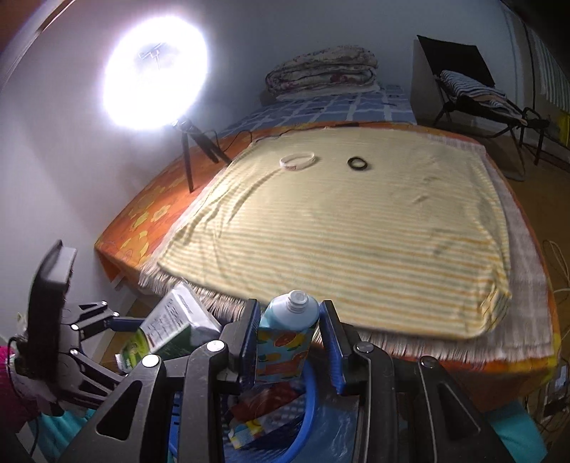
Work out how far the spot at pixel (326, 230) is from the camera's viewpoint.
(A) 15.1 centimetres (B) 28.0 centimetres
(B)

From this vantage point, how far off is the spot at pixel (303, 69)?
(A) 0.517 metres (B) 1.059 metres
(B)

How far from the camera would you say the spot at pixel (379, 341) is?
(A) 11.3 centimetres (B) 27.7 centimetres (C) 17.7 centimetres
(C)

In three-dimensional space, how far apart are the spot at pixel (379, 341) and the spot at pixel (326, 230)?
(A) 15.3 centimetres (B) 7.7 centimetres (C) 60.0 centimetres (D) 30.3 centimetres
(A)

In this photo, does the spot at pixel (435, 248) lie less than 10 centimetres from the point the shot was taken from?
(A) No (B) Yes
(A)

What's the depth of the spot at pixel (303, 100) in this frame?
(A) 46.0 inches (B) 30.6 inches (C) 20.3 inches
(A)

